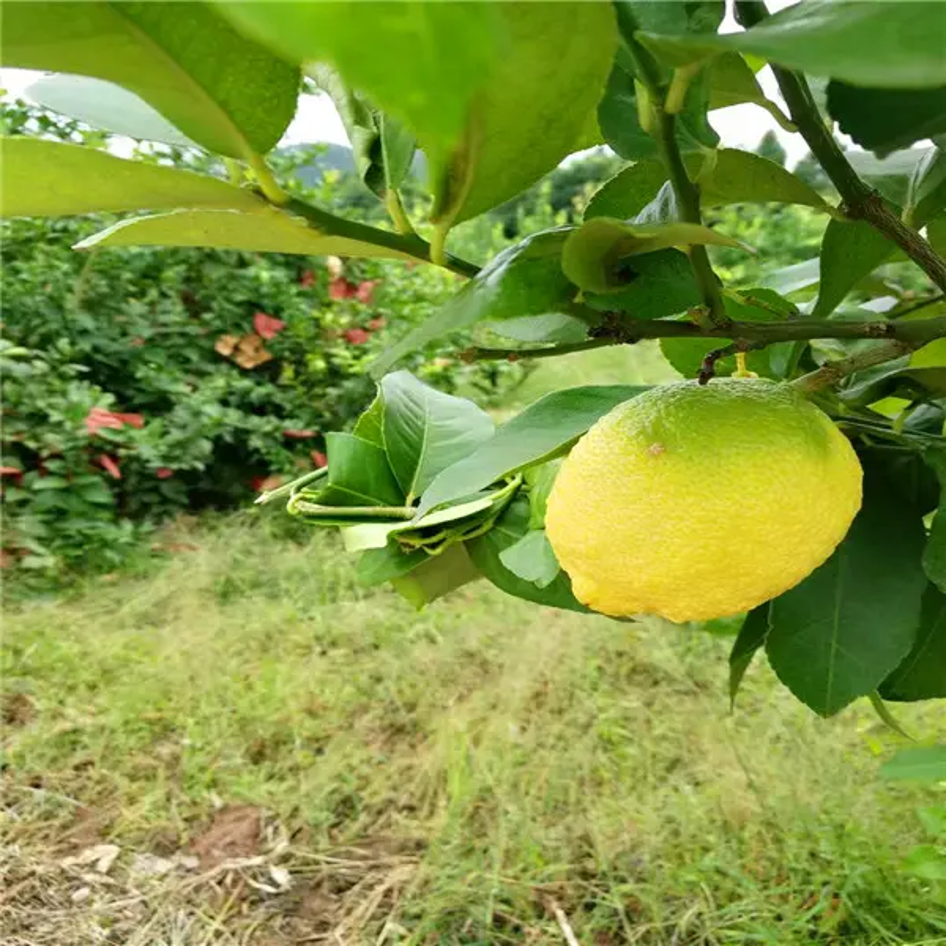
the unripe green lemon @ (700, 499)_width:
0.058 metres
the unripe green lemon @ (700, 499) distance from lens:
0.354 metres
the green leaf @ (237, 234) camera depth:
0.351 metres
